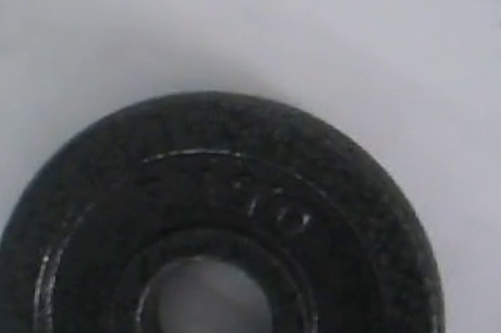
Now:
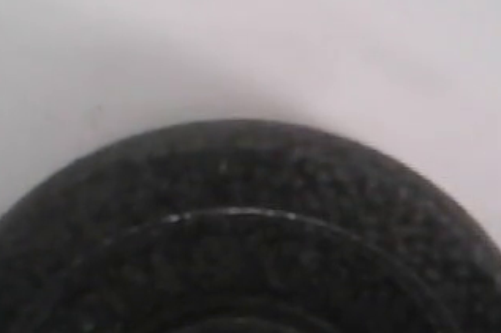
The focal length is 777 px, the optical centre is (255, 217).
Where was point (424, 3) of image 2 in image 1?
[450, 100]
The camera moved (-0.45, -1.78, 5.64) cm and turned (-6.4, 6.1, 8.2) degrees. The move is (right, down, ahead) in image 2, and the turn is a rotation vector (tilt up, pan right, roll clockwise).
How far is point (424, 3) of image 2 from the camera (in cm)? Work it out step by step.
Same point in image 1: (450, 100)
Lens distortion: small
Without the rotation = (450, 100) rotated by (6.4, -6.1, -8.2) degrees = (343, -8)
Shift in x = 343 − 424 = -81 px
Pixels from centre = 343 − 255 = 88 px
Depth = (focal length × move right − pixels from centre × move ahead) ÷ shift = (777 × (-0.45) − 88 × 5.64) ÷ (-81) = (-349.65 − 496.32) ÷ (-81) = -845.97 ÷ (-81) = 10.4 cm
